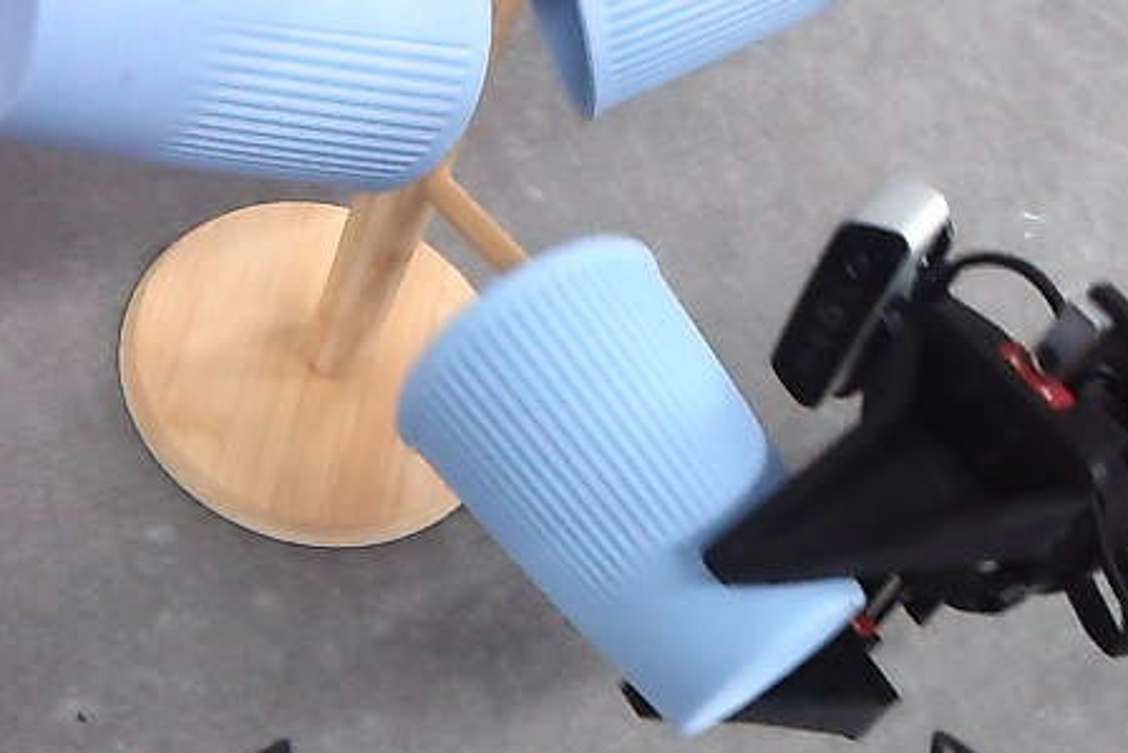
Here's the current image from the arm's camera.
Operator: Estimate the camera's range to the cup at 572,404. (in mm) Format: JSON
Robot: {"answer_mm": 250}
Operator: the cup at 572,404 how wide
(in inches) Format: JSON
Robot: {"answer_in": 2.6}
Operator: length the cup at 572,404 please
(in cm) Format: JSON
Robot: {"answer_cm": 11.0}
